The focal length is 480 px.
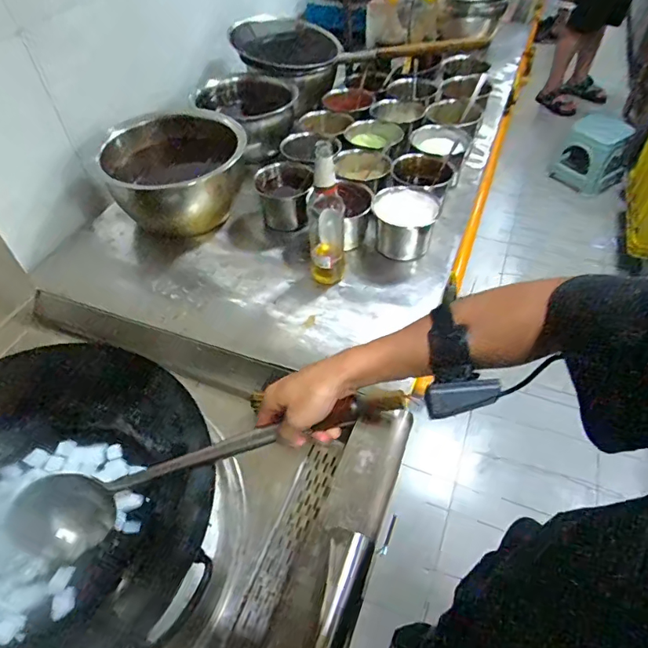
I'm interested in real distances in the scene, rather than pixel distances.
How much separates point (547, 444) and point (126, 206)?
1.276 metres

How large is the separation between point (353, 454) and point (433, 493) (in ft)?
2.739

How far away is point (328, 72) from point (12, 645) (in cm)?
119.5

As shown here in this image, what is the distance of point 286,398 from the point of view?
46.6cm

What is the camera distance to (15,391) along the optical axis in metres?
0.666

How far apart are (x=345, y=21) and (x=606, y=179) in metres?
1.279

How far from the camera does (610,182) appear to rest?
78.59 inches

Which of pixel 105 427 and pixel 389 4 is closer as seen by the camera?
pixel 105 427

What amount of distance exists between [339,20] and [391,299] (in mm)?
1087

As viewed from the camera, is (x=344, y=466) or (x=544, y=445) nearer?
(x=344, y=466)

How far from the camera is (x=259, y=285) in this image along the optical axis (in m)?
0.913

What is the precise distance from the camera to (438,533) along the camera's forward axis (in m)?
1.258

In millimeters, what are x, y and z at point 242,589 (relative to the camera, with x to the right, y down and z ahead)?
(-106, 344, 624)

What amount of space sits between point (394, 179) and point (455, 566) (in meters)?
0.938

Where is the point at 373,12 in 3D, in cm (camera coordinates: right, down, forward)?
(14.2, -88.4, 136.6)

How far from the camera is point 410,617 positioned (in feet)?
3.612

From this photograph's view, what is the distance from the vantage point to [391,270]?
965mm

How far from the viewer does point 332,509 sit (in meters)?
0.623

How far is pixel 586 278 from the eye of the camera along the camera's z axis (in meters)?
0.410

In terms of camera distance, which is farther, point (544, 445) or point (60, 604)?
point (544, 445)

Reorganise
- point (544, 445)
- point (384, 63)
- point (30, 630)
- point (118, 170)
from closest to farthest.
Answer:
point (30, 630) → point (118, 170) → point (384, 63) → point (544, 445)

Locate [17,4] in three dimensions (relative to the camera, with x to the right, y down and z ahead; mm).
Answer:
(-1025, -1070, 1610)

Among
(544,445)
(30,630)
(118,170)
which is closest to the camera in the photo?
(30,630)
